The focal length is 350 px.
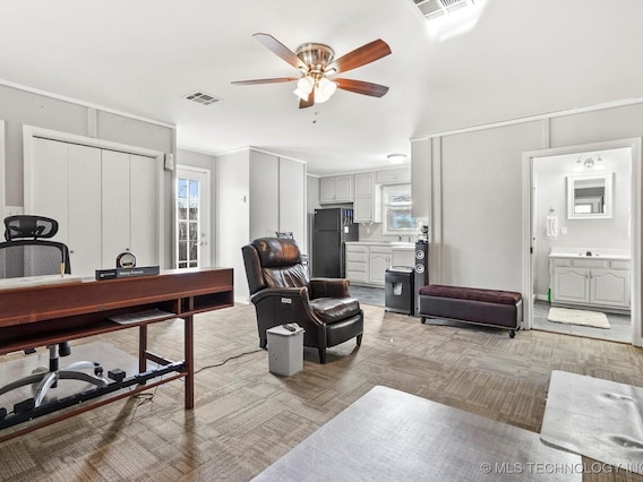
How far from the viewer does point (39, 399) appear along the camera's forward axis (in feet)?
6.53

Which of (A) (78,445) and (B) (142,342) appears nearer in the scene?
(A) (78,445)

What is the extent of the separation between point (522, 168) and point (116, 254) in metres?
4.93

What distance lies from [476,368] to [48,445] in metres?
2.98

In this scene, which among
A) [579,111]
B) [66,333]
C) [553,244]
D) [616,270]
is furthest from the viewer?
[553,244]

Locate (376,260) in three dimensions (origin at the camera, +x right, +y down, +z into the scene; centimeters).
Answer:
(115, 42, 724)

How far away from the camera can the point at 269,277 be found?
3.41 m

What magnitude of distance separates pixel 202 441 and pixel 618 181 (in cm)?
628

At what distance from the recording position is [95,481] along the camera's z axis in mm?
1589

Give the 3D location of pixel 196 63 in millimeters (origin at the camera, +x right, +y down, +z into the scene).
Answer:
(-1026, -1454, 2859)

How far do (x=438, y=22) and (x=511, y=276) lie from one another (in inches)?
123

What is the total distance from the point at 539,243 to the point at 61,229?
665 centimetres

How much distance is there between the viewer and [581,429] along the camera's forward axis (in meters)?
1.80

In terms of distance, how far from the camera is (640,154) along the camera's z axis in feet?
11.3

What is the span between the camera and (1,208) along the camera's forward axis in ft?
10.6

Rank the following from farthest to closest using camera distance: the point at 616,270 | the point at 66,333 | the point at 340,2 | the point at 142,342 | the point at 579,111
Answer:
the point at 616,270
the point at 579,111
the point at 142,342
the point at 340,2
the point at 66,333

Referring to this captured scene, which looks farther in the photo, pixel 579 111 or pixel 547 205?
pixel 547 205

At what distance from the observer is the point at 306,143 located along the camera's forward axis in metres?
5.34

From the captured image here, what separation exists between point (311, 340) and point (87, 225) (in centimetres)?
285

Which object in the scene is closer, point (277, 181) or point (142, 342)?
point (142, 342)

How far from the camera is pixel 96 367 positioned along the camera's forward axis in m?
2.57

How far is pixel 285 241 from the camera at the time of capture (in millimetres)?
3774

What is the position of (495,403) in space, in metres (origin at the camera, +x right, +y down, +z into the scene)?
(1.16, 1.08, 2.31)
